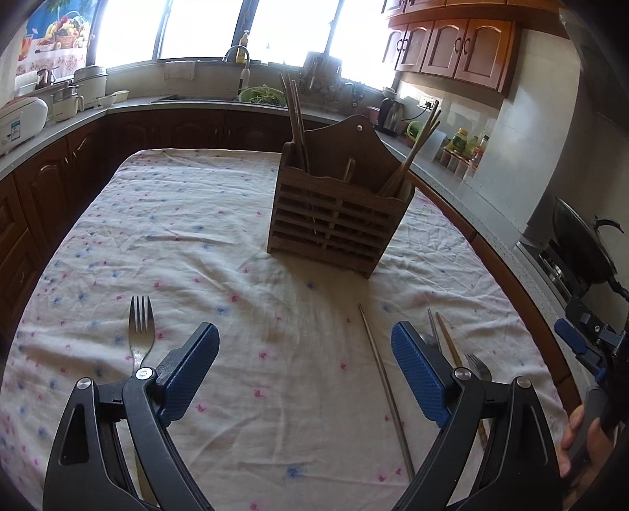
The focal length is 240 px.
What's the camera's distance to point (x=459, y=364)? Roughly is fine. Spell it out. Twenty-three centimetres.
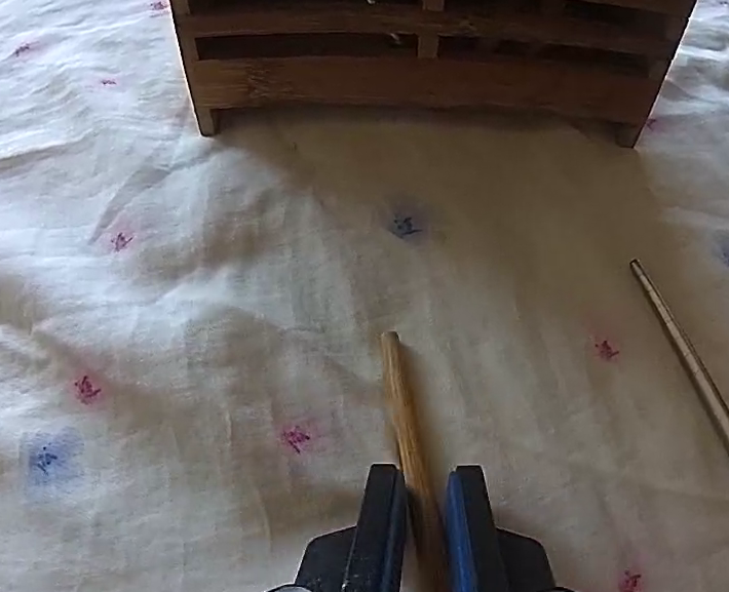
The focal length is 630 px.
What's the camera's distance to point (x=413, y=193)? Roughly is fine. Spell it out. Seventeen centimetres.
